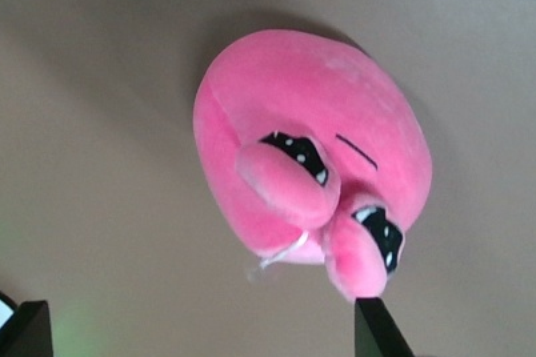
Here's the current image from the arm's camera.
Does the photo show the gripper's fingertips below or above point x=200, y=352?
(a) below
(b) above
b
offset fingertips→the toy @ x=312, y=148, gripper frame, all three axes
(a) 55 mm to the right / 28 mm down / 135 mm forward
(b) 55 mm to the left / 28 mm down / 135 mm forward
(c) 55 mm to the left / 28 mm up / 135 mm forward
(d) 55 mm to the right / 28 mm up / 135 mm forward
d
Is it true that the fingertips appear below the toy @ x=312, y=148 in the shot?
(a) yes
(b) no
a
